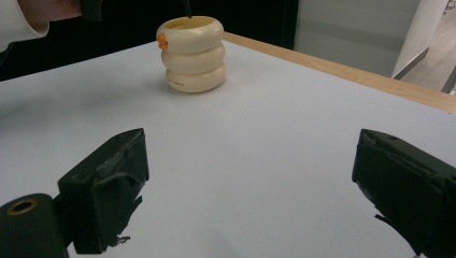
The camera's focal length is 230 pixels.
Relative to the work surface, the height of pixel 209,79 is 2.2 cm.
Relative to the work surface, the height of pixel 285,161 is 0.0 cm.
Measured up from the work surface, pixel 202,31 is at 9.5 cm.
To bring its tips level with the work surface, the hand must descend 11.2 cm.
